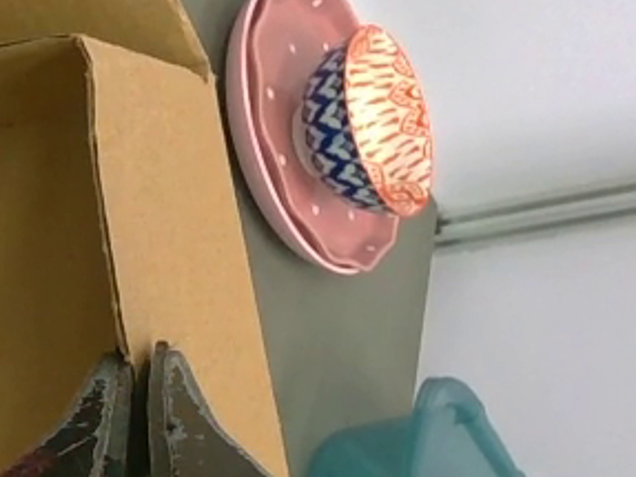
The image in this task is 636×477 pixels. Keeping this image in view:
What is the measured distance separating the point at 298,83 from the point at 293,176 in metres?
0.07

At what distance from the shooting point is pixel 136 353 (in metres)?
0.13

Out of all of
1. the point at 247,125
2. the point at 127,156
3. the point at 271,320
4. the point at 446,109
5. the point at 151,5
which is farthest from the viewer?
the point at 446,109

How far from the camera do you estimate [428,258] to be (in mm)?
785

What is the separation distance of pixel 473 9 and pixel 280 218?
0.938 feet

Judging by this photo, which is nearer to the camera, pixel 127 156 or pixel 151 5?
pixel 127 156

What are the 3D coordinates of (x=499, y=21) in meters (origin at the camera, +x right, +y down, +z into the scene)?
(0.137, -0.167, 0.704)

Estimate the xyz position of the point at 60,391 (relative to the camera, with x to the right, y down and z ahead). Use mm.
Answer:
(-56, 34, 185)

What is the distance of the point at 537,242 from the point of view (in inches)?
33.19

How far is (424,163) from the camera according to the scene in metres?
0.58

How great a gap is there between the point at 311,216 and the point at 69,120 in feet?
1.21

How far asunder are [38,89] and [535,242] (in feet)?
2.35

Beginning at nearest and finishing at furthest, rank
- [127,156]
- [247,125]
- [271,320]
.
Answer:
[127,156] < [247,125] < [271,320]

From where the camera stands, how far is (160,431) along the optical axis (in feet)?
0.34

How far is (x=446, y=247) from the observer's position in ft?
2.90

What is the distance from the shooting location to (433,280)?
2.853ft

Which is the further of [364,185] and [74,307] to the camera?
[364,185]

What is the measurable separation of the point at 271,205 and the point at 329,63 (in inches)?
3.48

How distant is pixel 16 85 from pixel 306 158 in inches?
14.57

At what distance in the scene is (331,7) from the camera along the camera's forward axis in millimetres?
609

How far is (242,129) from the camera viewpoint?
1.637 feet

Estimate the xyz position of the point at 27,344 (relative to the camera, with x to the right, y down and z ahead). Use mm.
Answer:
(-65, 24, 189)
